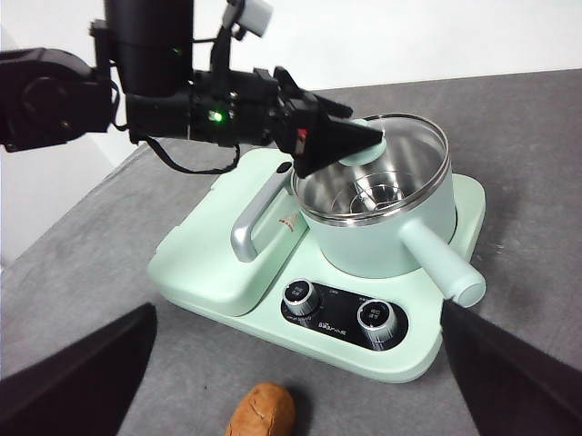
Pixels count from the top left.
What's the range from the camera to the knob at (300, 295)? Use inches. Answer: 16.1
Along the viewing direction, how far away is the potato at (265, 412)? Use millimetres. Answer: 366
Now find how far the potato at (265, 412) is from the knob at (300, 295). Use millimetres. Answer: 109
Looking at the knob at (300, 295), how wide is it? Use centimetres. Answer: 3.4
